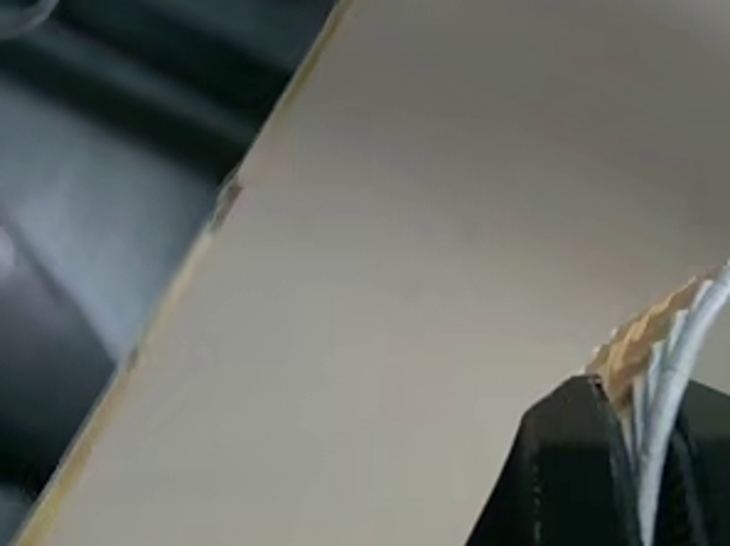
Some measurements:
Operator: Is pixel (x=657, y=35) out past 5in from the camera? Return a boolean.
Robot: True
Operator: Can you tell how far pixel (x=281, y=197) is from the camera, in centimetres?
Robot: 19.6cm
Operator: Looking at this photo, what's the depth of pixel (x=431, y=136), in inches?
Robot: 8.1in
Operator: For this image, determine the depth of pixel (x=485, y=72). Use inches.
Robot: 8.3in
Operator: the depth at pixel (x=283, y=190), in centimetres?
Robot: 19.7cm
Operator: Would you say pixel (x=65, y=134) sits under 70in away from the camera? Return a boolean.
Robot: True
